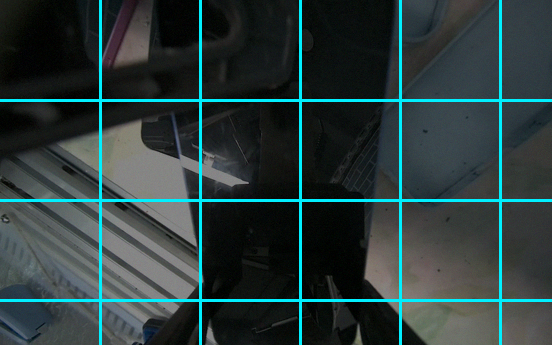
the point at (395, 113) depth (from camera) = 13.7 centimeters
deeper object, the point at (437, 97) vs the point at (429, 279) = The point at (429, 279)
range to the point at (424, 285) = 15.4 centimeters
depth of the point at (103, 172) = 18.9 centimeters
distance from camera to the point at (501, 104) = 12.6 centimeters
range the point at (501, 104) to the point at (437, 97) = 3.8 centimeters
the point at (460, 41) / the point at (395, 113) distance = 5.3 centimeters
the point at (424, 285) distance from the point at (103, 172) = 30.1 centimeters
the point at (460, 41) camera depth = 12.4 centimeters
